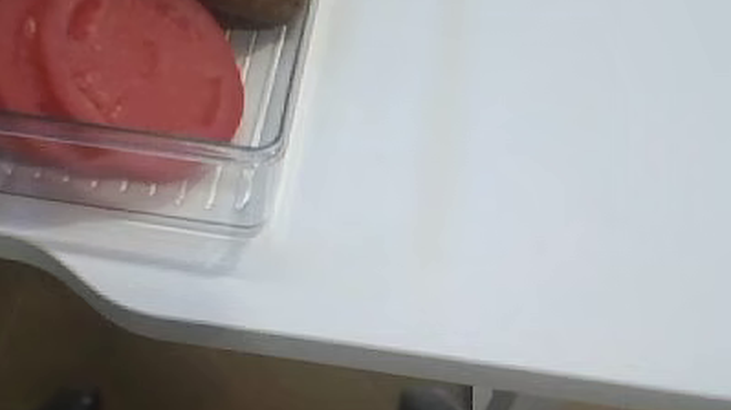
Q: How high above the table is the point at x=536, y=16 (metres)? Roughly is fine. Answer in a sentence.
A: It's 0.00m up.
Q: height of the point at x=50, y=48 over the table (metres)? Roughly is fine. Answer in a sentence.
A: It's 0.05m up.
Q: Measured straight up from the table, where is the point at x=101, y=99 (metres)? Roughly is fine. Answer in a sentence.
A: Its height is 0.03m.
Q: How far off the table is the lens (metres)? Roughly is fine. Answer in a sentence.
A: It's 0.27m up.
